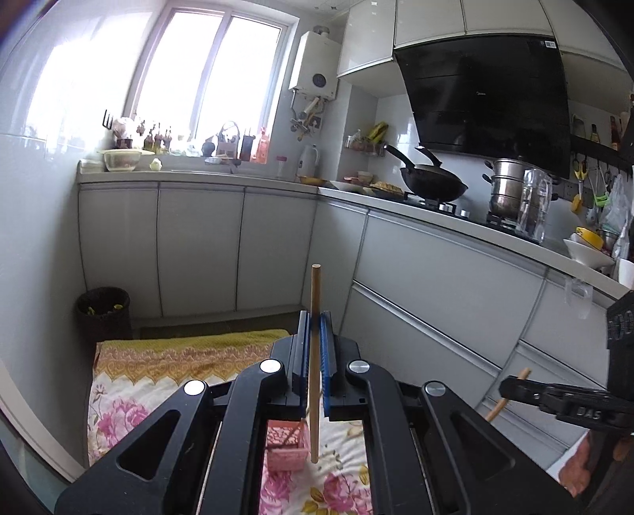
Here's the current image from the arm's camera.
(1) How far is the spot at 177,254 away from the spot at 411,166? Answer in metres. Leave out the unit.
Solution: 1.08
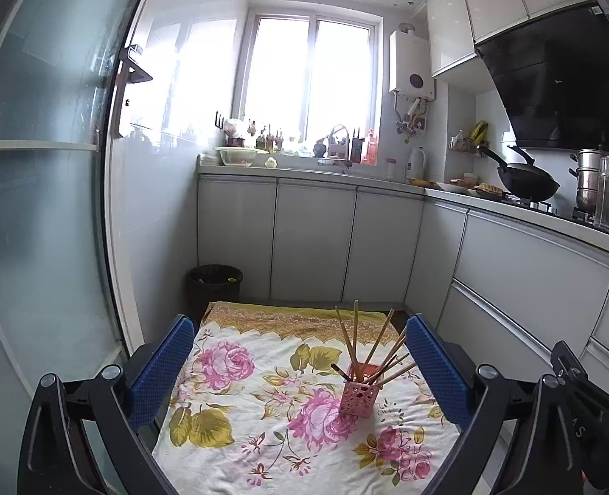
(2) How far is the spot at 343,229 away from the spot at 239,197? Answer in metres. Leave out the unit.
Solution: 0.55
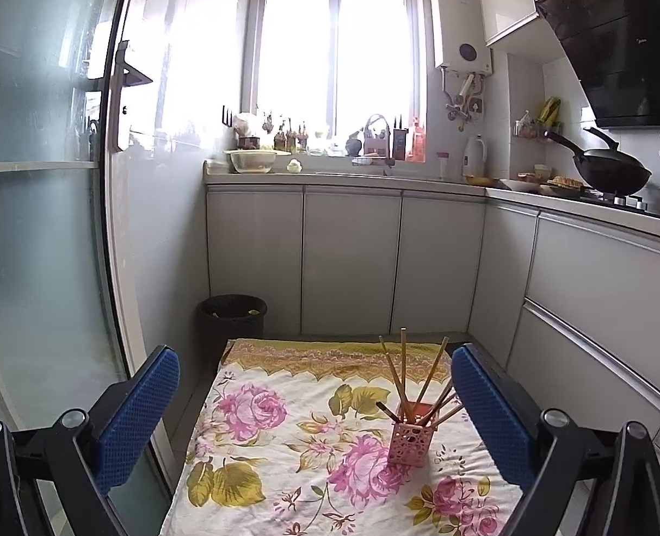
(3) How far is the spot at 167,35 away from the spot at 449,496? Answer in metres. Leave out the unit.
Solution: 1.24
